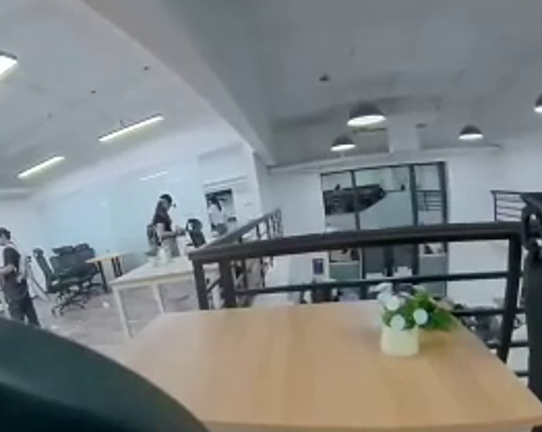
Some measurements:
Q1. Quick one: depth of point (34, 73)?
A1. around 11.8 ft

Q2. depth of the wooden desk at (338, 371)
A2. around 2.6 ft

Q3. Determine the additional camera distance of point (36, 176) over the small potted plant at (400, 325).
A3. around 15.8 ft

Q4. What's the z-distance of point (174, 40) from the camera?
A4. around 5.6 ft

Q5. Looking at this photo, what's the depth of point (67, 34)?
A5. around 10.7 ft

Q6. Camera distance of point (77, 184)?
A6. around 18.9 ft

